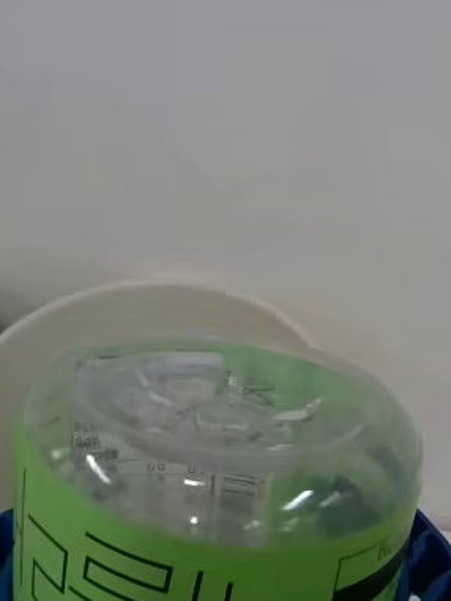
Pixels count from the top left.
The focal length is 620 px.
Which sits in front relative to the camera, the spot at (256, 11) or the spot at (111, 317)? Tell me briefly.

It's the spot at (256, 11).

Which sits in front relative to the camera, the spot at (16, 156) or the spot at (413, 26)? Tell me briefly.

It's the spot at (413, 26).

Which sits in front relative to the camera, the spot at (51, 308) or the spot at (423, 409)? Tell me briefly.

It's the spot at (51, 308).

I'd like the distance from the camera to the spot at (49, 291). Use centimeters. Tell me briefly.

Approximately 43.5 centimetres.

